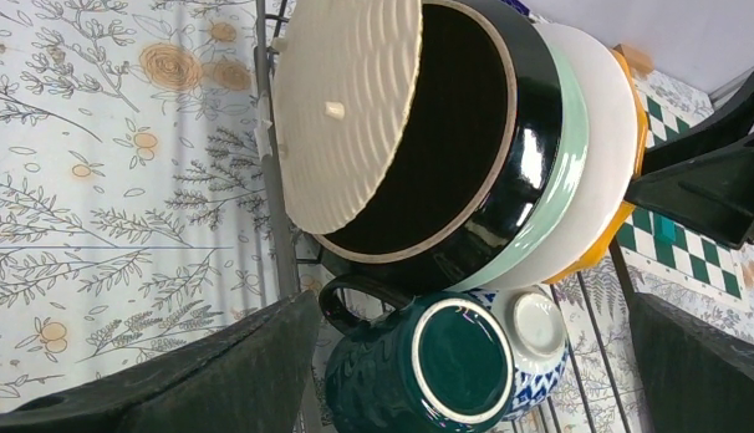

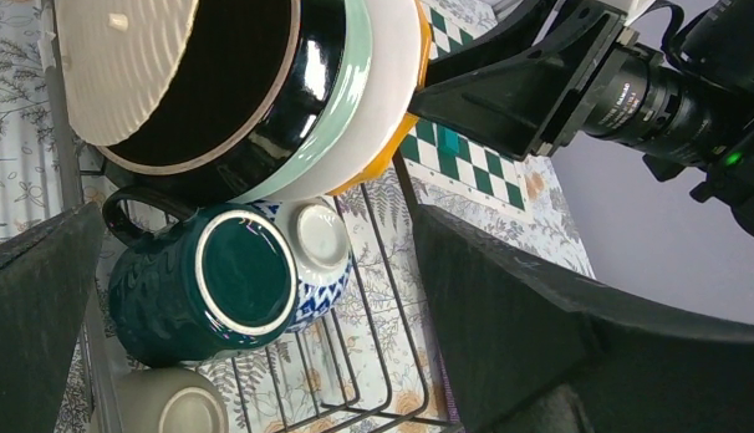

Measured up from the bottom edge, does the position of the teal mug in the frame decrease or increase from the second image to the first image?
decrease
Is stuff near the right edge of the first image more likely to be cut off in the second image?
no
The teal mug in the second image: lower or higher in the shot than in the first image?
higher
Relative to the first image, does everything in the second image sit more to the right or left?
left
